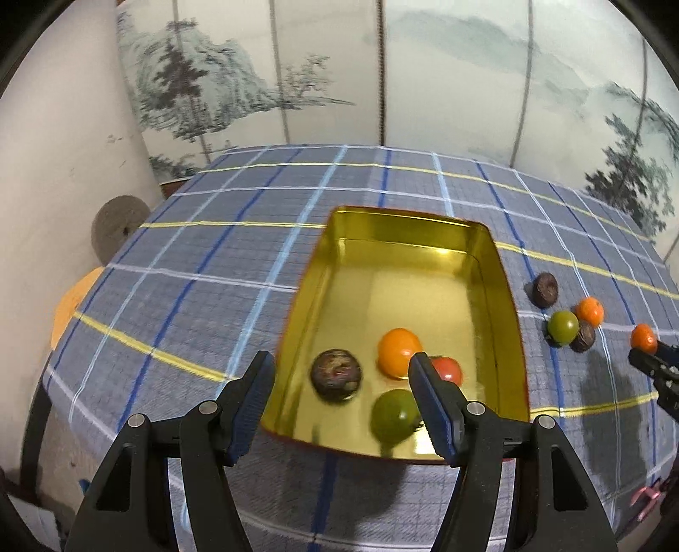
The distance between the camera and pixel <186, 150> comes out to 114.2 centimeters.
The gold tin at <505, 289> lies at a distance from the orange fruit at <399, 346> of about 11.1 centimeters.
The depth of the orange fruit at <399, 346> is 18.4 centimeters.
The distance between the lens and the gold tin at <505, 289> is 19.7 centimeters.
As far as I can tell, pixel <362, 255> is 29.2 centimeters from the camera.
